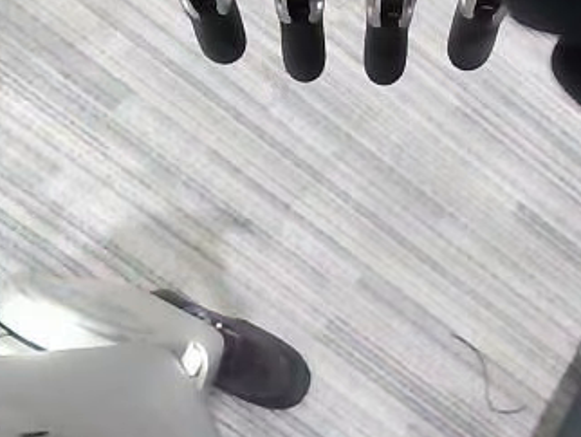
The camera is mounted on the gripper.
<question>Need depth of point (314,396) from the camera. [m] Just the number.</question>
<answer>0.558</answer>
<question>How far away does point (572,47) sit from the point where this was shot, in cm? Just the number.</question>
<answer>6.2</answer>
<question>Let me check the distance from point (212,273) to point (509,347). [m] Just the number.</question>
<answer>0.326</answer>
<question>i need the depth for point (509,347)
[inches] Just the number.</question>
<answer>22.7</answer>
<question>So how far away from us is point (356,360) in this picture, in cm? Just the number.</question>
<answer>56.7</answer>
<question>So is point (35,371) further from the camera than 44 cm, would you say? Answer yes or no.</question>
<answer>No</answer>
